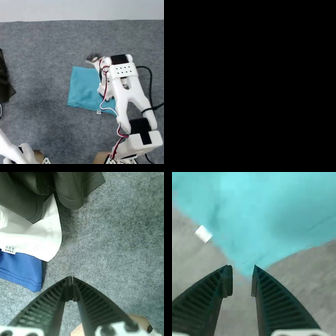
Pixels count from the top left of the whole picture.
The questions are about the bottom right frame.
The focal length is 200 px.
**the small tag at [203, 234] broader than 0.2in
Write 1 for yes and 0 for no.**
1

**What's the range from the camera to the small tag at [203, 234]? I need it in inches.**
7.4

